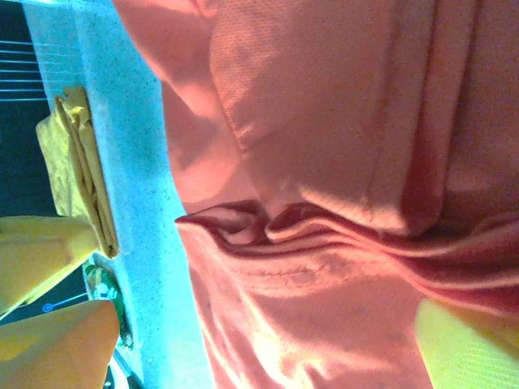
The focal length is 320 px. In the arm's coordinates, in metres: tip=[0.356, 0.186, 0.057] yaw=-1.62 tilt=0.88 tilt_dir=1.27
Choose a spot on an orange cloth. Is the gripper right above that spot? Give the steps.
Orange cloth: pixel (359, 121)
Spot straight below the gripper: (344, 273)
Offset right in the picture: about 0.002 m
Offset up in the picture: about 0.054 m
Picture right, in the arm's axes = (cos(yaw), sin(yaw)) = (cos(-1.62), sin(-1.62)) = (-0.049, -0.999)
Picture up, in the arm's axes = (-sin(yaw), cos(yaw)) = (0.999, -0.049)
Move = offset right * picture right + offset up * picture up = 0.002 * (-0.049, -0.999) + 0.054 * (0.999, -0.049) = (0.054, -0.005) m
Goal = tip + move = (0.356, 0.186) + (0.054, -0.005) = (0.410, 0.181) m
Distance to move = sqrt(0.054^2 + (-0.005)^2) = 0.054 m
Lined up (within 0.02 m)? 0.054 >= 0.02, so no
